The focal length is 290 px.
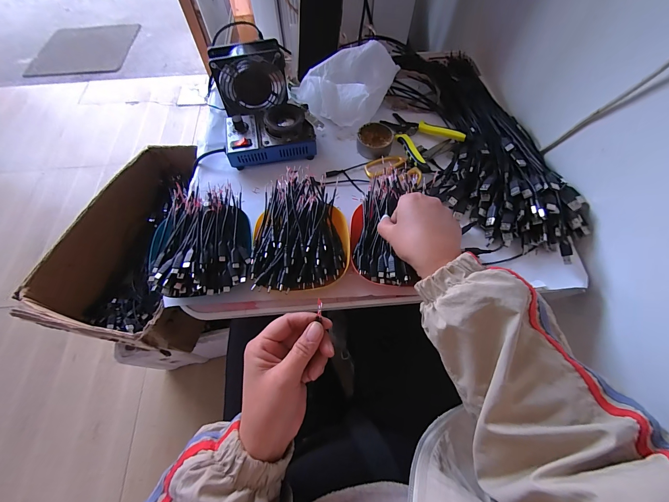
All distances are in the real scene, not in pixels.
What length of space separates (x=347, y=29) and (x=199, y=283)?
22.27 inches

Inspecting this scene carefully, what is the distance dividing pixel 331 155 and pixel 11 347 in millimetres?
1115

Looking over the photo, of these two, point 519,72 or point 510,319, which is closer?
point 510,319

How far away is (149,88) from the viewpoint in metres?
1.405

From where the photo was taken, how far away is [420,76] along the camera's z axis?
0.537 m

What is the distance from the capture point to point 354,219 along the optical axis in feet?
1.396

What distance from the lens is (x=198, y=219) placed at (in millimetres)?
409

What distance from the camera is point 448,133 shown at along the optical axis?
1.696ft

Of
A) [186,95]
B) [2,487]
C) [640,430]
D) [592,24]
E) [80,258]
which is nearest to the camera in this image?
[640,430]

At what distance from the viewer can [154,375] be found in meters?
0.836

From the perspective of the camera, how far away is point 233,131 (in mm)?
498

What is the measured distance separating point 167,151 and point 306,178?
0.497 meters

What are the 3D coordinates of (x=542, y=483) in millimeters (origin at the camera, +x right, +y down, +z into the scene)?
(155, 173, 217)

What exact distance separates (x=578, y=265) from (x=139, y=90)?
181.1 cm

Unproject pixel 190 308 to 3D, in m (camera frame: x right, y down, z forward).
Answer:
(-0.201, 0.080, 0.405)

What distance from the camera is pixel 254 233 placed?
0.419 meters

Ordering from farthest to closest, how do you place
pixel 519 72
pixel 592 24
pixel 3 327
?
pixel 3 327, pixel 519 72, pixel 592 24

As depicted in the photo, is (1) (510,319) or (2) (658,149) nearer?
(1) (510,319)

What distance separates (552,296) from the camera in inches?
18.75

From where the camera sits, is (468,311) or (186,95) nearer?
(468,311)

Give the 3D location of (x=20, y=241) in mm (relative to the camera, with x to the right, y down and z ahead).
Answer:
(-1144, -34, 1062)

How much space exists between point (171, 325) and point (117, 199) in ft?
1.209

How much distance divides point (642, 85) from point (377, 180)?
320 mm
